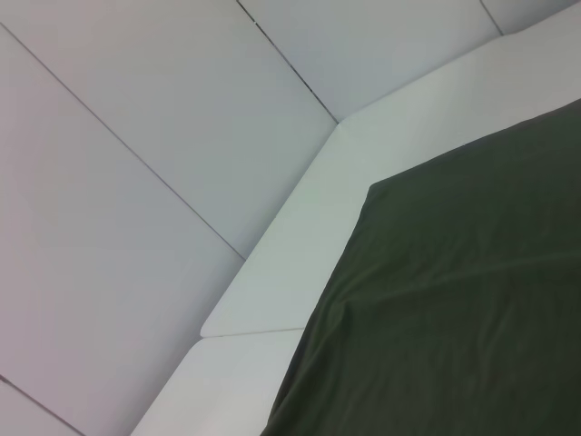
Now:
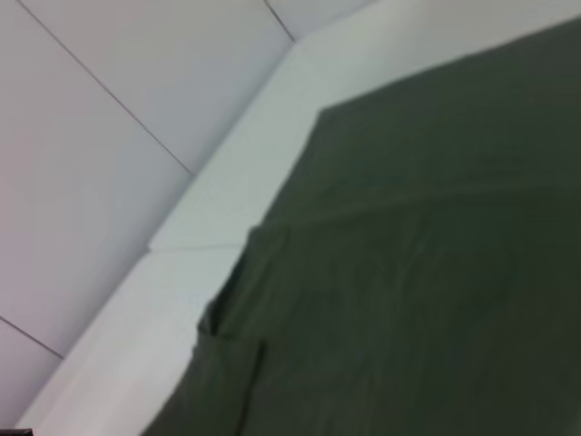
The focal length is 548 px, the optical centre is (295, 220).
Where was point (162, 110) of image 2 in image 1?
[211, 195]
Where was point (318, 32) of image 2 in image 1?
[361, 112]
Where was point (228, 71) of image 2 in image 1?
[275, 154]
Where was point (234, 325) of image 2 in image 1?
[297, 418]
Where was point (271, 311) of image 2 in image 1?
[339, 401]
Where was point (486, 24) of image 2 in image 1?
[542, 89]
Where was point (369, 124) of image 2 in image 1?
[428, 196]
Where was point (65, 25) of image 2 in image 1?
[120, 119]
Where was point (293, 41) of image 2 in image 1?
[337, 122]
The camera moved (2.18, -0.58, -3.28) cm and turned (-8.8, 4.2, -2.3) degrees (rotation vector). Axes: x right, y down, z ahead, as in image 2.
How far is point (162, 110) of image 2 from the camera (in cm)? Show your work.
In image 1: (211, 195)
Lens distortion: small
Without the rotation = (211, 195) rotated by (8.8, -4.2, 2.3) degrees = (170, 104)
Parallax in x = 170 - 162 = 8 px, too small to triangulate
Depth by eye ≈ 100.8 cm
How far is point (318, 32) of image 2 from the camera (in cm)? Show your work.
In image 1: (361, 112)
Lens distortion: small
Without the rotation = (361, 112) rotated by (8.8, -4.2, 2.3) degrees = (329, 24)
Parallax in x = 329 - 318 = 11 px
Pixels from centre = 329 - 295 = 34 px
Depth = (focal length · move right - pixels from centre · move ahead) / parallax = (548 · 2.18 - 34 · (-3.28)) / 11 = (1194.64 - (-111.52)) / 11 = 1306.16 / 11 = 118.7 cm
